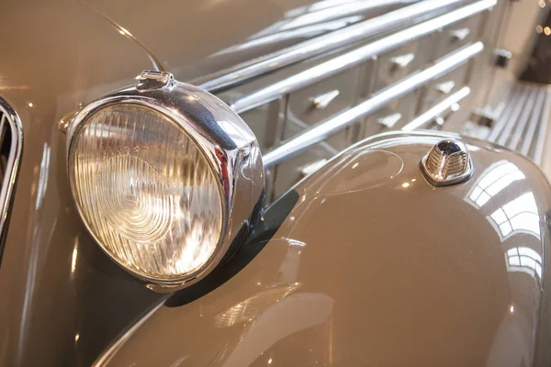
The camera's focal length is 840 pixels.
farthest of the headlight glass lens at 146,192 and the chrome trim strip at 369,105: the chrome trim strip
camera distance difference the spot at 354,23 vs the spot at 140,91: 56.4 centimeters
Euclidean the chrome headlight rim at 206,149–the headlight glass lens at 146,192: 10.6 centimeters
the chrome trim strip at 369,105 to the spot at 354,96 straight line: 7.6 centimeters
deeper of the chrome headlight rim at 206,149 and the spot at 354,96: the spot at 354,96
